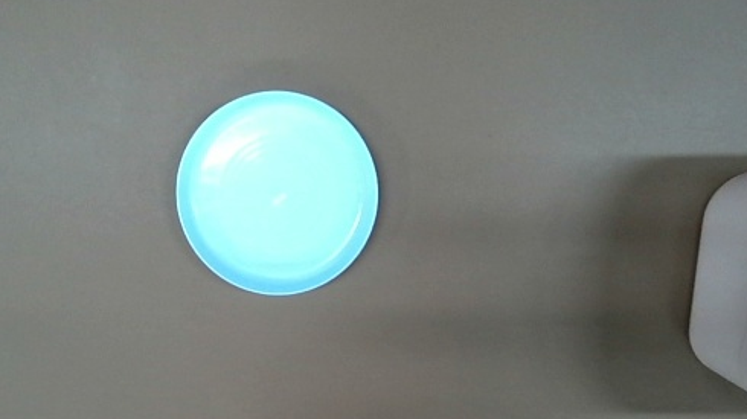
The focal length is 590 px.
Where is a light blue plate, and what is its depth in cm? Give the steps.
Position in the image: (278, 182)
Endpoints: (277, 92), (277, 294)
Size in the image = 294 - 92 = 202 px
Real size ≈ 18.5 cm
Distance = focal length · real size / size in the image = 590 · 18.5 / 202 = 54.0 cm
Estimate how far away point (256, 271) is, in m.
0.566
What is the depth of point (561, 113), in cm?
54.7
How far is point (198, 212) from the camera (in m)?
0.554
